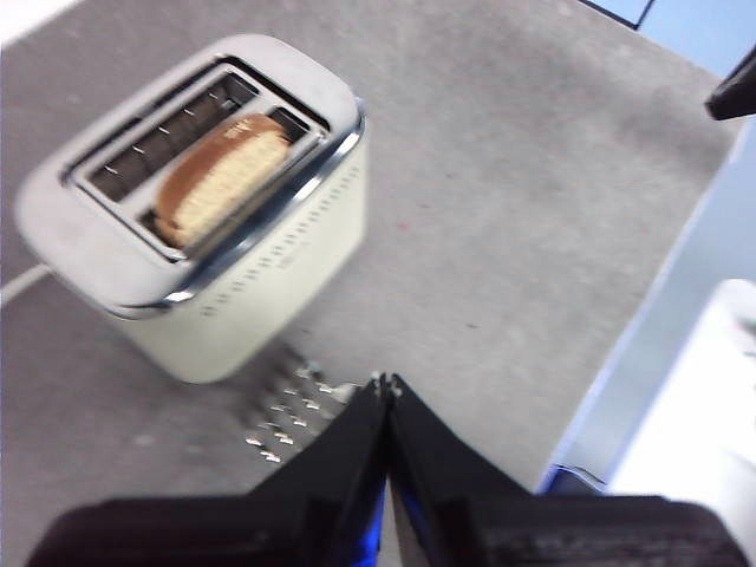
Is the toaster at pixel column 201, row 306's width under 20 centimetres?
=> No.
How far is the toaster at pixel column 201, row 306 from where the picture was taken? Spell it out.
=> Thirty-seven centimetres.
how long the bread at pixel column 232, row 162 is? Spell it out.
=> Eleven centimetres.
